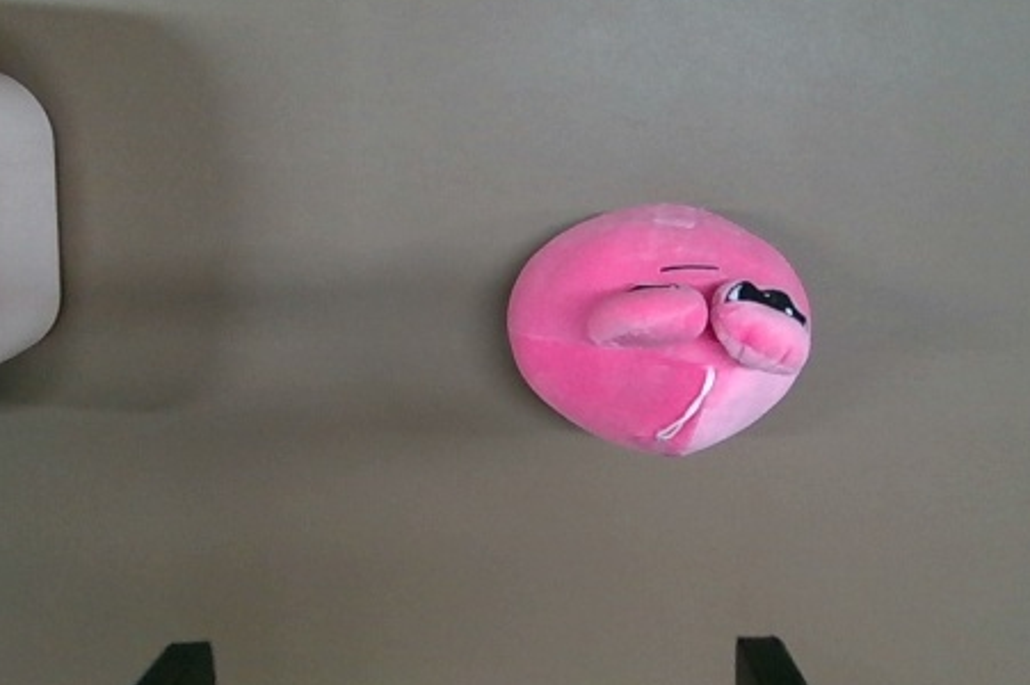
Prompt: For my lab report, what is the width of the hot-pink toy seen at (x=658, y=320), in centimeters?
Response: About 17.3 cm

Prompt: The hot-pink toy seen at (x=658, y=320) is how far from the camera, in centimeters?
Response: About 43.9 cm

